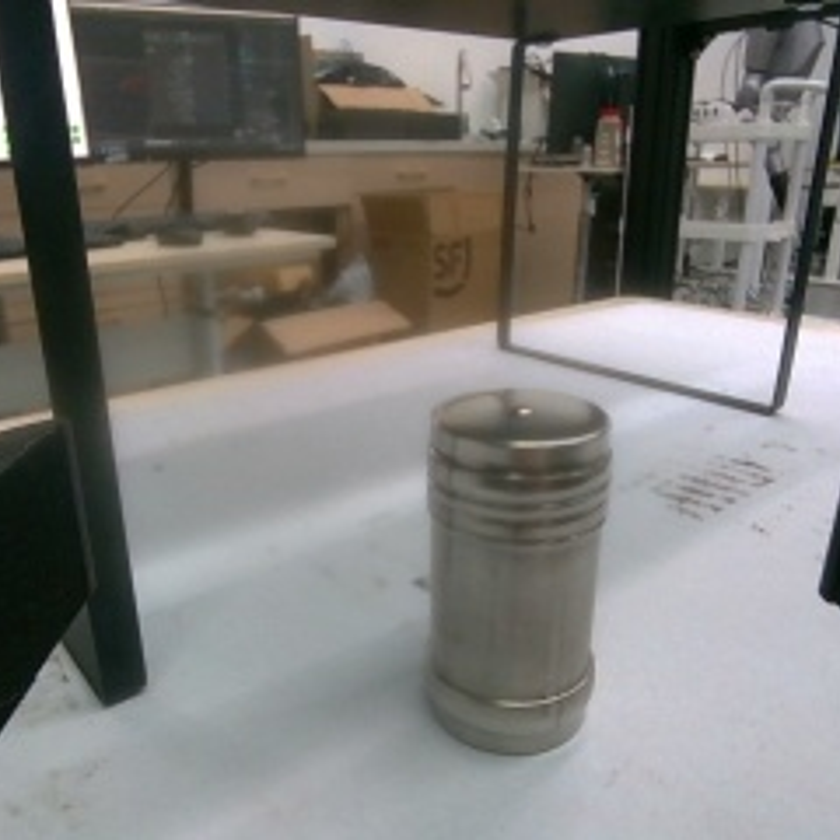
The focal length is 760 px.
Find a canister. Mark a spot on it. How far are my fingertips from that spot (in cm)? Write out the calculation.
Where the fingertips would meet: at (446, 434), depth: about 11.2 cm
Canister: at (512, 572), depth: about 16.4 cm
Ahead = object depth - fingertip depth = 16.4 - 11.2 = 5.2 cm
Right of the fingertips: about 1.9 cm
Down from the fingertips: about 3.1 cm
Straight-line distance = sqrt(ahead^2 + right^2 + down^2) = sqrt(5.2^2 + 1.9^2 + 3.1^2) = 6.3 cm
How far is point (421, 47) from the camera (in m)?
3.219
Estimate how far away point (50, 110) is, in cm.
15.2
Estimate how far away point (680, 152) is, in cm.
147.7
